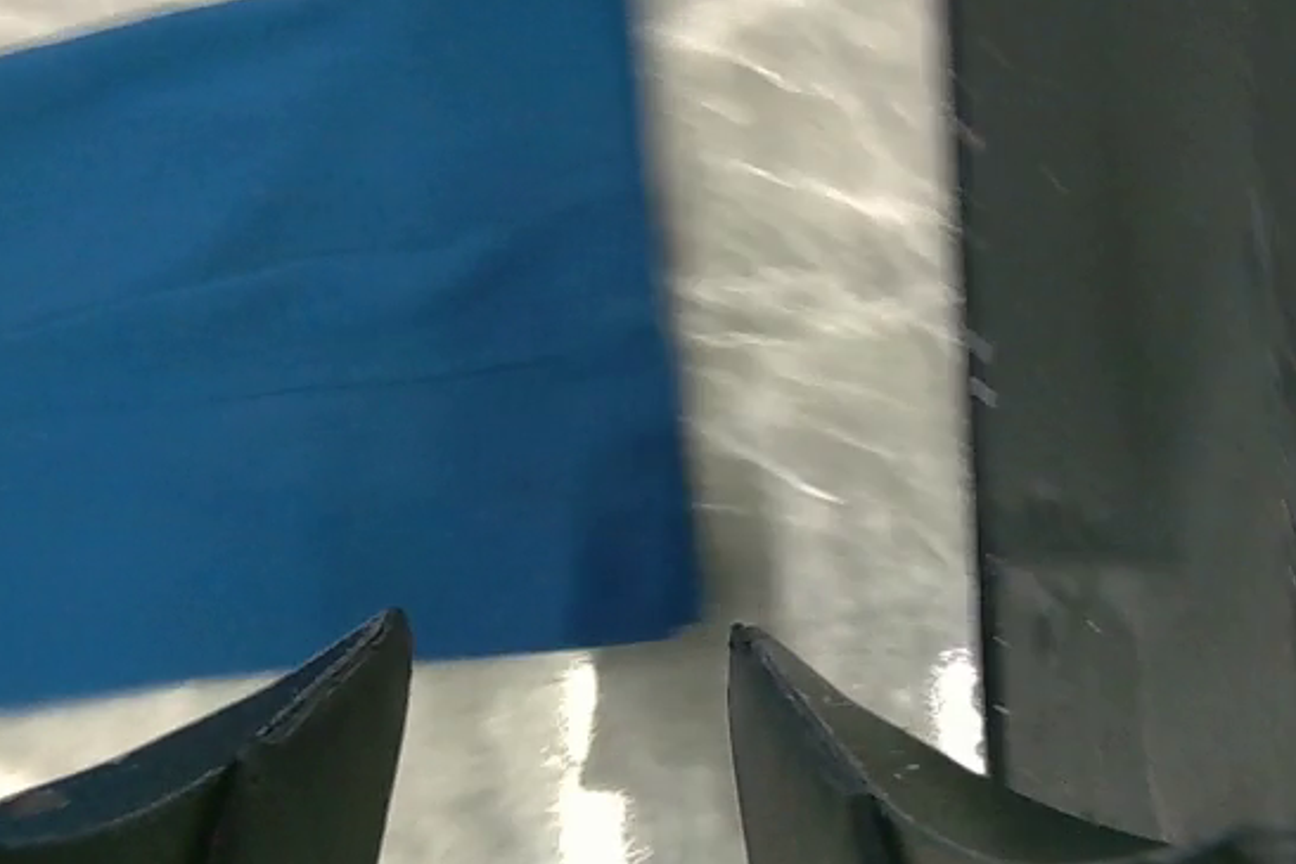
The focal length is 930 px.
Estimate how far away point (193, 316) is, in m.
0.254
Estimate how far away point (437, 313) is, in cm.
24.3
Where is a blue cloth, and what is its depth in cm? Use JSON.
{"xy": [257, 304], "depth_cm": 25.2}
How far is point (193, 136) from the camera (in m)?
0.260
